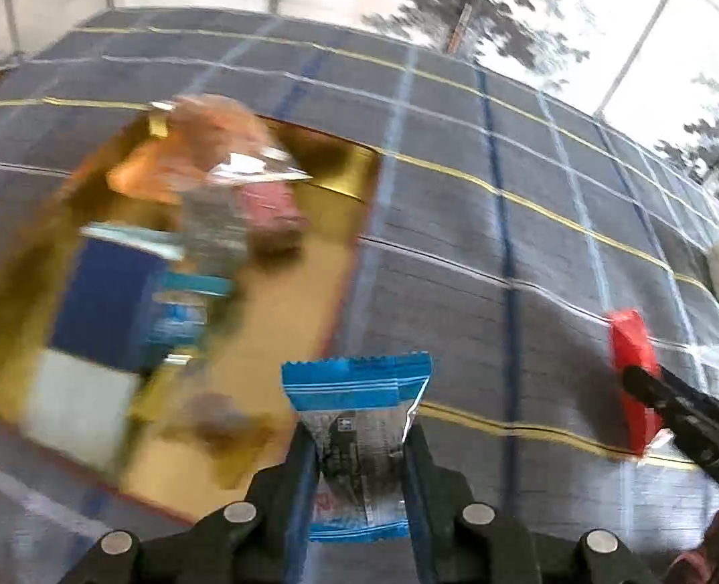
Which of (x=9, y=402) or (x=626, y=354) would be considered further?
(x=626, y=354)

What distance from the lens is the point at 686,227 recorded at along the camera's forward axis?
1.470ft

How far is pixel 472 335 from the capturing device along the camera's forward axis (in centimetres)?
24.8

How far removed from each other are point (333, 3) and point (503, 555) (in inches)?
45.29

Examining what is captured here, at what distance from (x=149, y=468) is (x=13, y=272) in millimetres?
153

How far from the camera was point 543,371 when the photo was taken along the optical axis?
244 millimetres

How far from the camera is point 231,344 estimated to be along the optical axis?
212mm

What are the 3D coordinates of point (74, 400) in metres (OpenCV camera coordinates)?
(-0.128, 0.046, 0.148)

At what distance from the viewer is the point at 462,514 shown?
2.92 inches

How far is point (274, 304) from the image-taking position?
23.2cm

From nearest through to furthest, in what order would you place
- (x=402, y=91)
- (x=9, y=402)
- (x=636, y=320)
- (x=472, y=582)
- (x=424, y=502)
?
(x=472, y=582) → (x=424, y=502) → (x=9, y=402) → (x=636, y=320) → (x=402, y=91)

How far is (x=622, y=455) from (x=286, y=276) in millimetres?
251

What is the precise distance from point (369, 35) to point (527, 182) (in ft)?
1.170

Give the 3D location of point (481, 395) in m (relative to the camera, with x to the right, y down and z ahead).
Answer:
(0.070, 0.059, 0.224)

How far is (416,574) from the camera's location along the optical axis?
0.516ft

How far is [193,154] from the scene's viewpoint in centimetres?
24.4

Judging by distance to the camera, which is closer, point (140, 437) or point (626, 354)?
point (140, 437)

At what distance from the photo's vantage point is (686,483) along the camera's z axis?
0.214 meters

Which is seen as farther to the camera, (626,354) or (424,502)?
(626,354)

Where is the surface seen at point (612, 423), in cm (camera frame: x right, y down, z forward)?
(17.3, 8.6, 23.2)

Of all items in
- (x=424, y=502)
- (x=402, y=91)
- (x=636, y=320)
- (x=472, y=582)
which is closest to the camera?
(x=472, y=582)

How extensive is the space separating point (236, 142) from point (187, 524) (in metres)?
0.198

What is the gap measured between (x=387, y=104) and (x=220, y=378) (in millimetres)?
329
